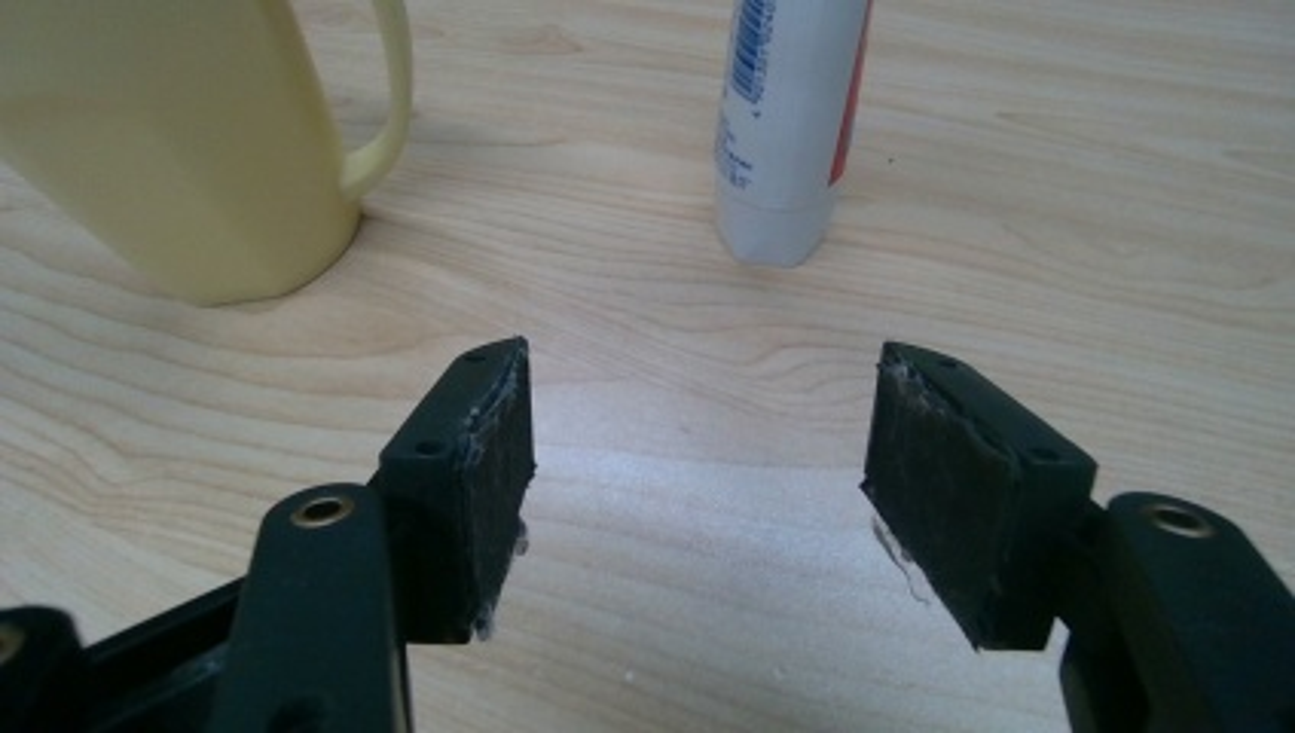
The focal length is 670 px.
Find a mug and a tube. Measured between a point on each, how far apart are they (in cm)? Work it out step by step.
Mug: at (190, 145), depth ≈ 16.3 cm
Tube: at (789, 123), depth ≈ 16.4 cm
Difference across the image ≈ 14.8 cm
Depth difference = 16.4 - 16.3 = 0.1 cm
Total distance = √(difference across the image² + depth difference²) = √(14.8² + 0.1²) = 14.8 cm
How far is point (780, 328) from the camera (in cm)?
19.6
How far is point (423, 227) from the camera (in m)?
0.229
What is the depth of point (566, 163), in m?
0.245
